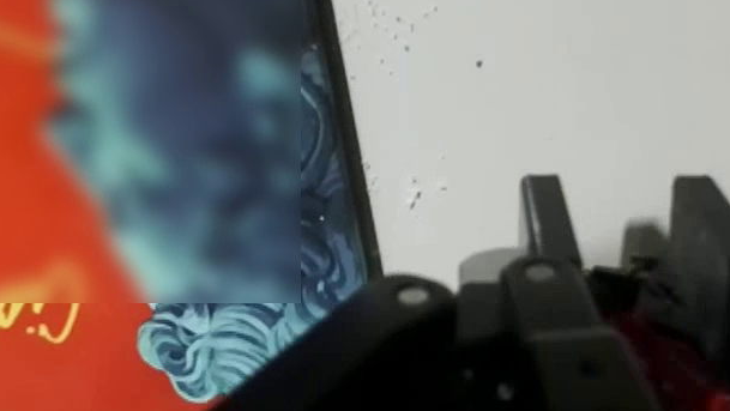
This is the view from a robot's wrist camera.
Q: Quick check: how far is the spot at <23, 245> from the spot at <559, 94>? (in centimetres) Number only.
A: 15.3
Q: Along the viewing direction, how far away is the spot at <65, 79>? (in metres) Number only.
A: 0.237
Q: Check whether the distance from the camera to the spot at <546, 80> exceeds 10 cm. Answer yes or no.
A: yes
